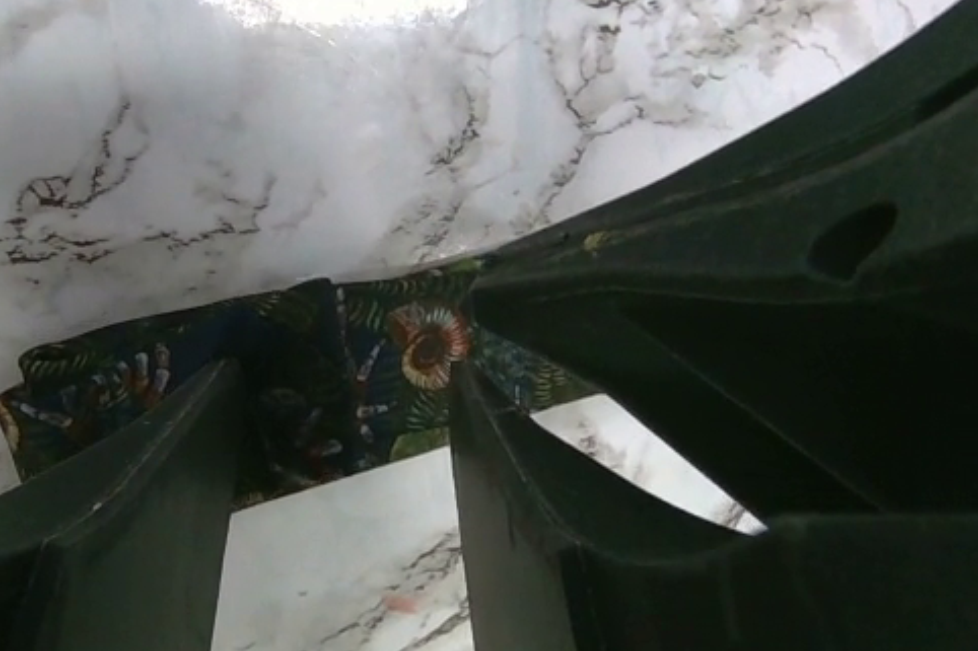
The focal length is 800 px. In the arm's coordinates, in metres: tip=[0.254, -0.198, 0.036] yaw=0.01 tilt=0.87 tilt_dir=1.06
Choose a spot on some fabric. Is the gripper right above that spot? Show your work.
Fabric: pixel (350, 364)
Spot straight below the gripper: (310, 368)
Error right in the image ≈ 0.010 m
Error up in the image ≈ -0.001 m
Image right, in the arm's axes = (cos(yaw), sin(yaw)) = (cos(0.01), sin(0.01)) = (1.000, 0.010)
Image up, in the arm's axes = (-sin(yaw), cos(yaw)) = (-0.010, 1.000)
Move = error right × image right + error up × image up = 0.010 × (1.000, 0.010) + (-0.001) × (-0.010, 1.000) = (0.010, -0.001) m
New position = tip + move = (0.254, -0.198) + (0.010, -0.001) = (0.264, -0.199) m
Distance to move = √(0.010² + (-0.001)²) = 0.010 m
Lined up (within 0.02 m)? 0.010 < 0.02, so yes
